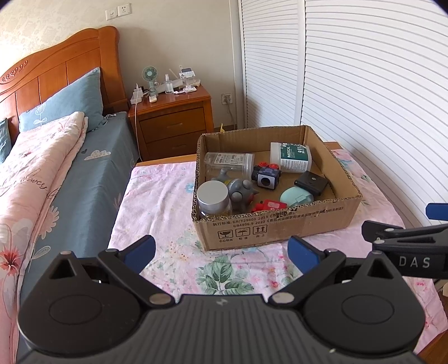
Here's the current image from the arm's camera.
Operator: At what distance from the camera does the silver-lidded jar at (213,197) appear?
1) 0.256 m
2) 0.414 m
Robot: 1)
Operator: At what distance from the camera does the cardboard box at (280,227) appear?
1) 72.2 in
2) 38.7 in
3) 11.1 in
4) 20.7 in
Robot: 3)
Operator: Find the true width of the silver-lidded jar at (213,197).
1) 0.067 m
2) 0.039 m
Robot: 2)
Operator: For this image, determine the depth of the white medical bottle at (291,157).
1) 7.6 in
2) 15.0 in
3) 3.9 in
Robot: 2)
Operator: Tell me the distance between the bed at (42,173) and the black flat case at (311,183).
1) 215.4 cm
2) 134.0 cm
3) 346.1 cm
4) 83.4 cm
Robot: 4)
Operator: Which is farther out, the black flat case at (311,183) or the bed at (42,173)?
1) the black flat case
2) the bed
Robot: 2)
